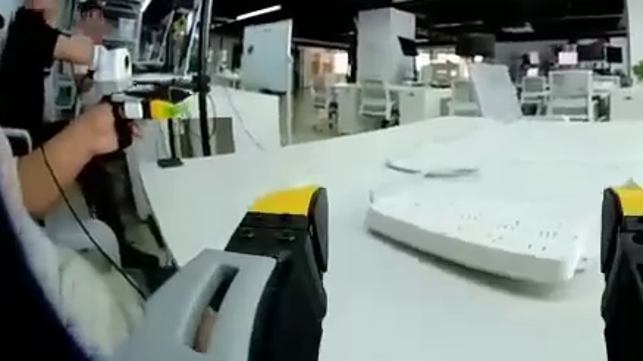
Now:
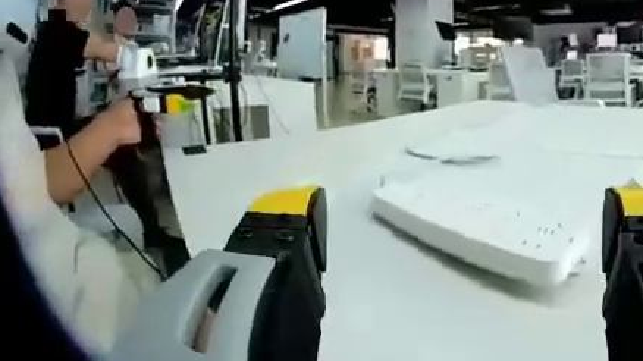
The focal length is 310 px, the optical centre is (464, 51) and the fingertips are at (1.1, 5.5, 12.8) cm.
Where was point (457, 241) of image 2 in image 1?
[457, 247]
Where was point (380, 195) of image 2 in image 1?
[376, 208]
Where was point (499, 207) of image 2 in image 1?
[495, 213]
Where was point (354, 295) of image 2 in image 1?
[352, 302]
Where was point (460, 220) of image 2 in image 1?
[458, 227]
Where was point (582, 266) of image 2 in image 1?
[585, 264]
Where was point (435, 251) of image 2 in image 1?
[434, 258]
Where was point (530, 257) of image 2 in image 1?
[537, 256]
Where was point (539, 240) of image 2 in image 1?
[543, 242]
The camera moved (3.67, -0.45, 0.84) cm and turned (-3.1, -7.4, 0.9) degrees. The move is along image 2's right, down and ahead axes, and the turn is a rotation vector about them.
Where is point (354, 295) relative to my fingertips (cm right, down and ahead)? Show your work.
In image 1: (352, 302)
Lens distortion: too large to triangulate
Depth by eye ≈ 16.6 cm
Right of the camera ≈ -8.1 cm
Down from the camera ≈ 18.2 cm
Offset = (right, down, depth) - fingertips = (-8.1, 18.2, 16.6) - (1.1, 5.5, 12.8) = (-9.2, 12.7, 3.8) cm
Between the fingers? no
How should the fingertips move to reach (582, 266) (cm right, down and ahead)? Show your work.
In image 1: (585, 264)
Lens distortion: too large to triangulate
Depth by eye ≈ 20.4 cm
Right of the camera ≈ 10.1 cm
Down from the camera ≈ 18.4 cm
Offset = (right, down, depth) - fingertips = (10.1, 18.4, 20.4) - (1.1, 5.5, 12.8) = (9.0, 12.9, 7.6) cm
Between the fingers? no
